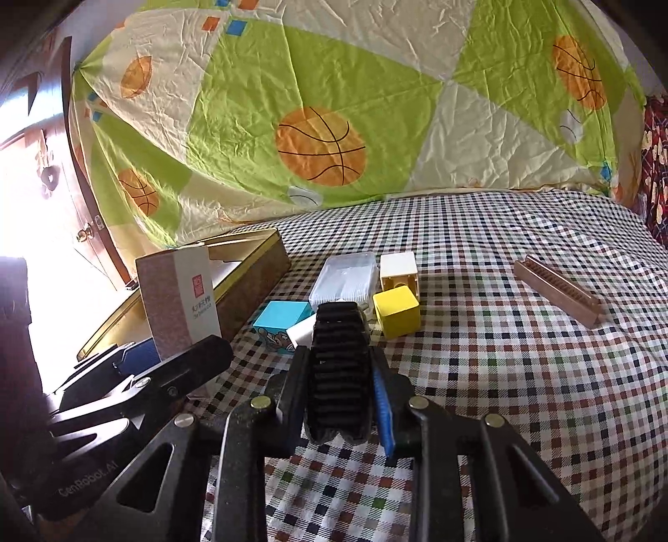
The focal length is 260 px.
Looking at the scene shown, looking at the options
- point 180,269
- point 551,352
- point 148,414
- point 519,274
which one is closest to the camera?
point 148,414

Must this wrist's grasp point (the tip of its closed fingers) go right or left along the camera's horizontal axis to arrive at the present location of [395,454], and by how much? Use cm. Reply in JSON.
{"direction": "right", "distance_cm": 1.7}

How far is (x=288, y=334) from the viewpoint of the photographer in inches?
6.93

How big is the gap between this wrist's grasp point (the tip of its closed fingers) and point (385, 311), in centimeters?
6.4

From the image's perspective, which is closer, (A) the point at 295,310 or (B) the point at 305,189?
(A) the point at 295,310

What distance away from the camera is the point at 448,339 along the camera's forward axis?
0.568 ft

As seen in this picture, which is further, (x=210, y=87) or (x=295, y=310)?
(x=210, y=87)

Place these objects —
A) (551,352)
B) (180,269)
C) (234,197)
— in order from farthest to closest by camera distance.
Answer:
(234,197) > (551,352) > (180,269)

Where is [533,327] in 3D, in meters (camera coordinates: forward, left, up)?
(0.153, -0.151, -0.031)

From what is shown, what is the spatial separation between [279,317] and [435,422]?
0.494 ft

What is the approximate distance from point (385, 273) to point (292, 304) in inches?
3.15

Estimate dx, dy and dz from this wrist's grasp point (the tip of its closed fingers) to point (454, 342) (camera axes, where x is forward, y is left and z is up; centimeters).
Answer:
(4.0, -8.3, -0.3)

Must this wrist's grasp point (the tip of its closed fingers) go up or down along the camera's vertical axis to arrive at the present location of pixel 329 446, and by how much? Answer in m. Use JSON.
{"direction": "down", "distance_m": 0.057}

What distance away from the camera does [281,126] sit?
1.256 feet

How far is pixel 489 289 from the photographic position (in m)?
0.20

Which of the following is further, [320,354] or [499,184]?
[499,184]

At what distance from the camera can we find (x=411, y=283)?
20.6 cm

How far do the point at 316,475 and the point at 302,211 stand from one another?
0.48m

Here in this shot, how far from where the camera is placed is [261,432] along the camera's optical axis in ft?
0.22

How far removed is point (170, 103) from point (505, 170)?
686 millimetres

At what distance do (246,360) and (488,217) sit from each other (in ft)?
1.16

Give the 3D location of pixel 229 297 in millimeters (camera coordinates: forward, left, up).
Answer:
(235, 105, -10)

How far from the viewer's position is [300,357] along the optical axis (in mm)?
107

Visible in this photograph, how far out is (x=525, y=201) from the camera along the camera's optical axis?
0.32m

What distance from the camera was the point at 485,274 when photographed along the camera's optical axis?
0.22 meters

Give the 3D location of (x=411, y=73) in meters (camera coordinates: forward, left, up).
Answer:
(0.290, -0.118, 0.340)

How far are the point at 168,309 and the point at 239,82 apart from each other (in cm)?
46.2
